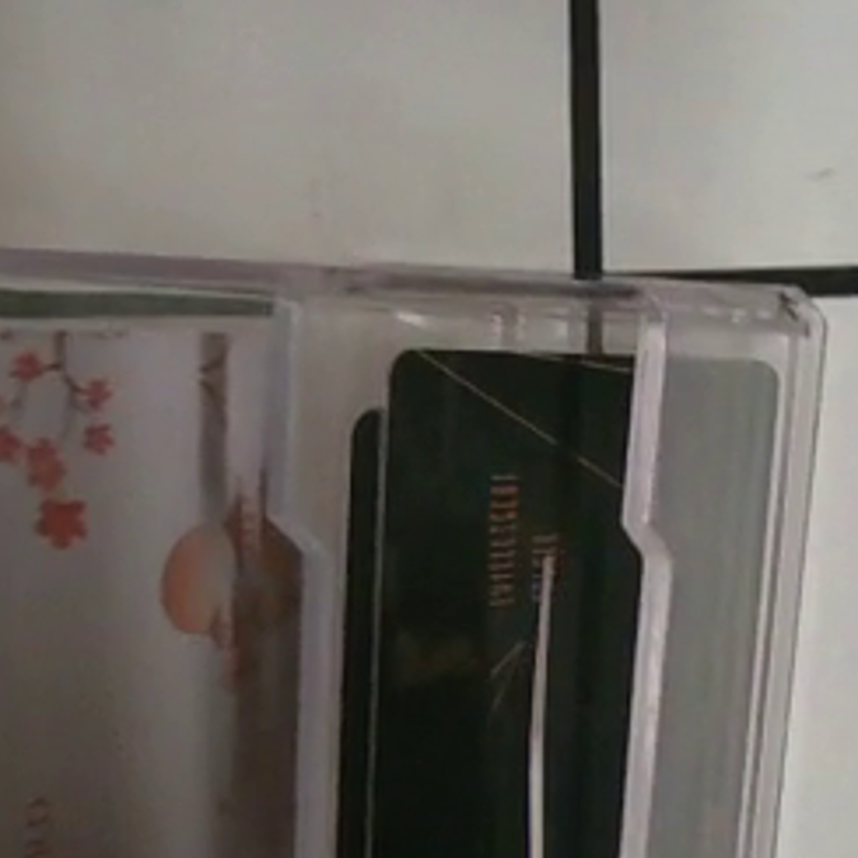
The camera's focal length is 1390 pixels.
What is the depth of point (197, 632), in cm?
15.9
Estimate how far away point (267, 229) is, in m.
0.186
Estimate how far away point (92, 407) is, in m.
0.141
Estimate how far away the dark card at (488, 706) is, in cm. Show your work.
Actual span ≈ 3.3 cm
Edges: (343, 701), (627, 712)
Span in pixels = √((627 − 343)² + (712 − 701)²) = 284 px
Depth = focal length × actual span / span in pixels = 1390 × 3.3 / 284 = 16.2 cm
